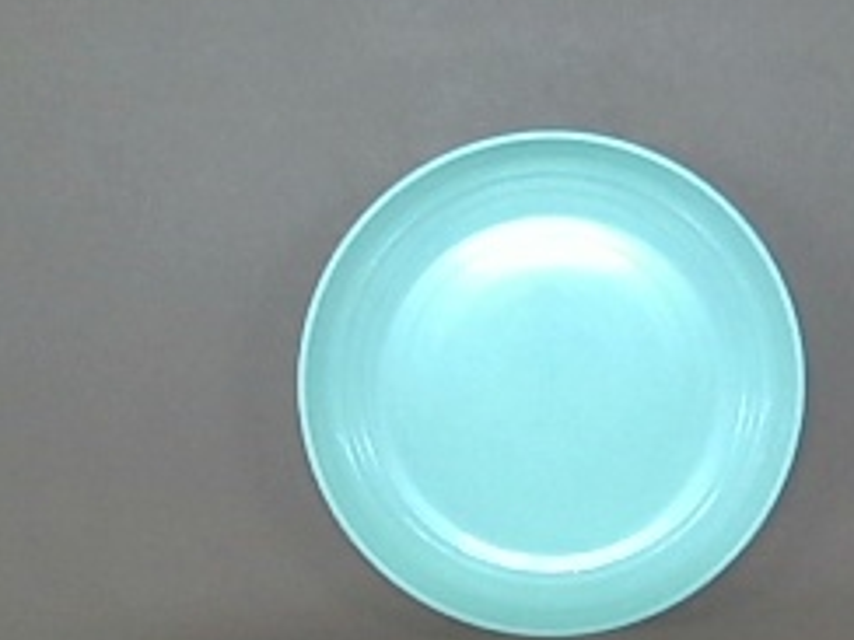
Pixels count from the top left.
**Question:** how wide the green plate is?
A: 30.6 centimeters
B: 47.7 centimeters
C: 74.1 centimeters
D: 19.7 centimeters
**Answer:** D

